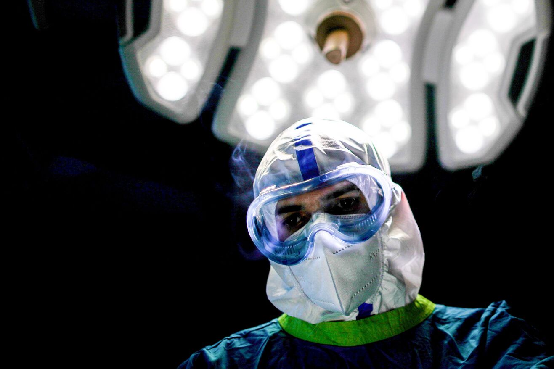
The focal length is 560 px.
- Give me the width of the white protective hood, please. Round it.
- 21 cm.
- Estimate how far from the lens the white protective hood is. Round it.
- 80 cm.
